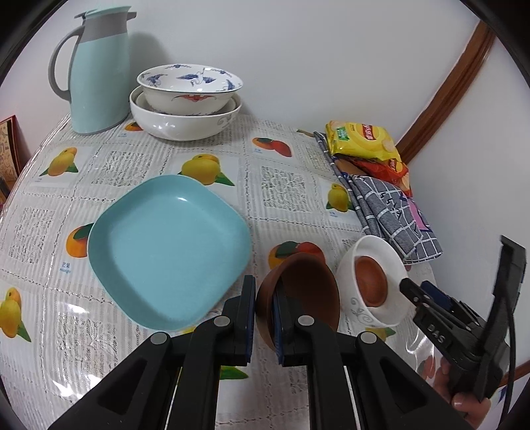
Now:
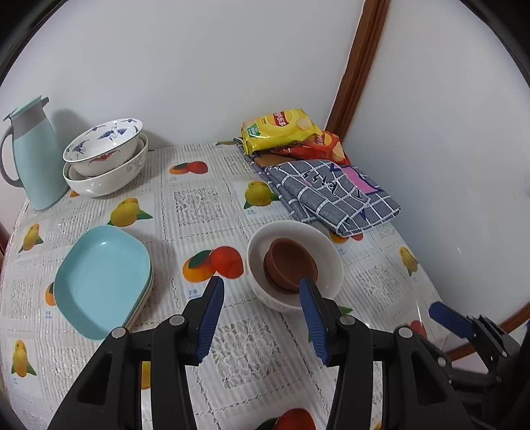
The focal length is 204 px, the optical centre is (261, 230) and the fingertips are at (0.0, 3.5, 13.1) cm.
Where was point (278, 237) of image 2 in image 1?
[366, 254]
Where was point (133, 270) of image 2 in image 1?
[219, 241]
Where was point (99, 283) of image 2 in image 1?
[159, 246]
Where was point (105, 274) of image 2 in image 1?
[171, 237]
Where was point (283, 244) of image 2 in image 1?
[366, 262]
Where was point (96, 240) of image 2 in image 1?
[168, 190]
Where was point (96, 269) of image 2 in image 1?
[157, 226]
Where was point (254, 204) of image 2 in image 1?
[335, 207]
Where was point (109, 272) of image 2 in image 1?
[178, 235]
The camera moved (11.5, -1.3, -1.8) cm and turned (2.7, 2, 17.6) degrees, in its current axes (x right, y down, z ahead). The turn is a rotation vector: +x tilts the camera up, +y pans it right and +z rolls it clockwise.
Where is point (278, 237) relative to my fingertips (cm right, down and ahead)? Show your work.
In image 1: (366, 254)
Lens distortion: too large to triangulate
Depth ≈ 27.0 cm
Right of the camera = (x − centre x) × depth / focal length = (278 − 261) × 27.0 / 204 = 2.2 cm
Down from the camera = (y − centre y) × depth / focal length = (237 − 230) × 27.0 / 204 = 0.9 cm
From the fingertips = (right, down, depth) − fingertips = (2.2, 0.9, 27.0) − (0.0, 3.5, 13.1) = (2.2, -2.6, 13.9) cm
If I closed now, would that point be between the fingertips? no
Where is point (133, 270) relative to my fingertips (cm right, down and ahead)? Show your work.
In image 1: (219, 241)
Lens distortion: too large to triangulate
Depth ≈ 21.9 cm
Right of the camera ≈ -16.2 cm
Down from the camera ≈ 5.1 cm
From the fingertips = (right, down, depth) − fingertips = (-16.2, 5.1, 21.9) − (0.0, 3.5, 13.1) = (-16.2, 1.6, 8.8) cm
If I closed now, would that point be between the fingertips? no
